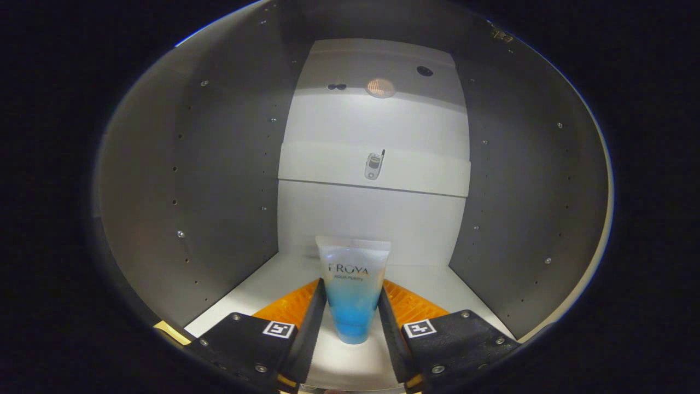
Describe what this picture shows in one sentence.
A wide-angle view shows a two-fingered gripper with a white and blue squeeze tube between its fingers, inside an enclosure with dark side walls and a white back.
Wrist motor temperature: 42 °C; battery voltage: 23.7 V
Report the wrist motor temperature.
The wrist motor temperature is 42 °C.
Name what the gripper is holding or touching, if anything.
A white and blue squeeze tube.
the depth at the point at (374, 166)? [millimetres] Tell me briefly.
The depth of the point at (374, 166) is 279 millimeters.
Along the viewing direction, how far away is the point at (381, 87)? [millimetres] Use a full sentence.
The point at (381, 87) has a depth from the camera of 262 millimeters.
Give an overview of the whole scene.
A fisheye camera looks into an enclosure with dark grey side walls dotted with small holes, a white back panel and a pale floor. At the bottom, two black gripper fingers with orange parts and square black-and-white markers sit on either side of a tube that fades from white to blue. A small phone-like shape with a dark antenna-like tip appears on the white surface behind.
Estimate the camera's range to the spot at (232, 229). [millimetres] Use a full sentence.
From the lens, the spot at (232, 229) is about 177 millimeters away.
